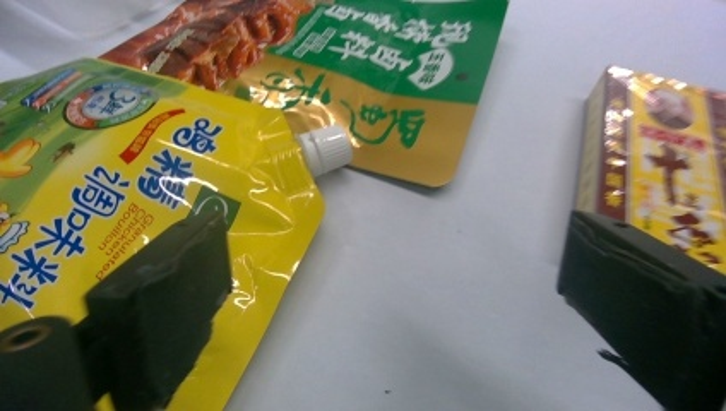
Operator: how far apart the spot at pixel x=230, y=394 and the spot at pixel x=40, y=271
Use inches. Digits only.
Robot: 3.4
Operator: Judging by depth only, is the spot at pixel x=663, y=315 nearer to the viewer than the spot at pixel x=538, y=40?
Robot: yes
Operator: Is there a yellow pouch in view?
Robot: yes
